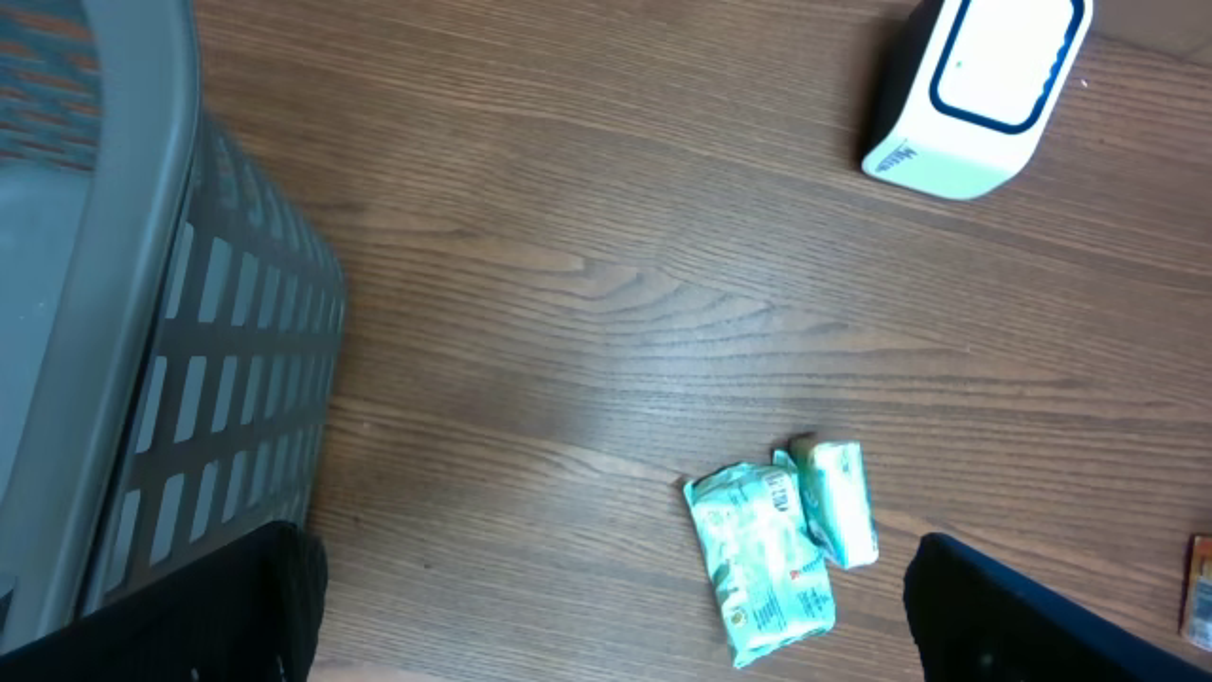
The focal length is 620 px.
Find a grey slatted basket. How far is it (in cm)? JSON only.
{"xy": [106, 290], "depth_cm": 13.3}
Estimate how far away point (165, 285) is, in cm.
14.5
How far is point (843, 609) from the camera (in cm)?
41.8
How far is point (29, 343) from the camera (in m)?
0.359
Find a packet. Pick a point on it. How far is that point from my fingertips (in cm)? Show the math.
Where the fingertips would meet: at (603, 560), depth ~ 9.5 cm
Packet: at (764, 559), depth ~ 38.5 cm
Ahead = object depth - fingertip depth = 38.5 - 9.5 = 29.0 cm
Right of the fingertips ~ 9.8 cm
Down from the fingertips ~ 10.2 cm
Straight-line distance = sqrt(ahead**2 + right**2 + down**2) = sqrt(29.0**2 + 9.8**2 + 10.2**2) = 32.3 cm
